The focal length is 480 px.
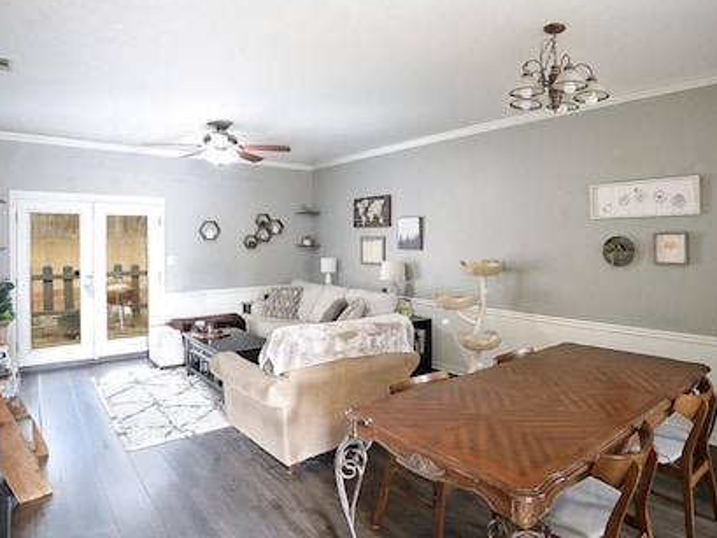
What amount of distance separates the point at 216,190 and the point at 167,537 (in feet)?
16.9

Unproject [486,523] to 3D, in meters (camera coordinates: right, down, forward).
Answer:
(0.71, 1.38, 2.63)

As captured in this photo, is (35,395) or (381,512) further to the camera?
(35,395)

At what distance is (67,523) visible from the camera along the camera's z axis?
2.89 meters

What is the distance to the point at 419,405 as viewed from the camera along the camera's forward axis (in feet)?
7.13

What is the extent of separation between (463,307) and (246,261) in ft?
12.8

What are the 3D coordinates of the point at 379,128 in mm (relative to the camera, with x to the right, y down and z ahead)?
(259, -1588, 5254)

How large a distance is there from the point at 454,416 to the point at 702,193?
9.36 ft

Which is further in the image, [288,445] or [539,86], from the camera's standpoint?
[288,445]

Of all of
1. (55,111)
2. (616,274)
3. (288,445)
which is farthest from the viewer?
(55,111)

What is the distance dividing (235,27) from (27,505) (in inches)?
121

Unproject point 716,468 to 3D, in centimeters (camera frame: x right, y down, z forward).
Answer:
(245, 136, 311)

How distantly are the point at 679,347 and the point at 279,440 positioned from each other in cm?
311

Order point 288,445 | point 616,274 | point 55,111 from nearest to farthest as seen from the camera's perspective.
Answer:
point 288,445 < point 616,274 < point 55,111

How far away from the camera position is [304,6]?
2516mm

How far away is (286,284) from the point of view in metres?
7.70

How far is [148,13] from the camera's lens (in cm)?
266

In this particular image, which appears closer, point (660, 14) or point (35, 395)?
point (660, 14)

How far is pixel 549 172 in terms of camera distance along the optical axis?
4.37 meters

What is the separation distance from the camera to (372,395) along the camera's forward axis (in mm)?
3690

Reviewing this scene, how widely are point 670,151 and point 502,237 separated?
68.6 inches

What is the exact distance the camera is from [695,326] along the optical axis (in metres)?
3.48

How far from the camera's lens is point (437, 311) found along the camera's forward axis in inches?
221
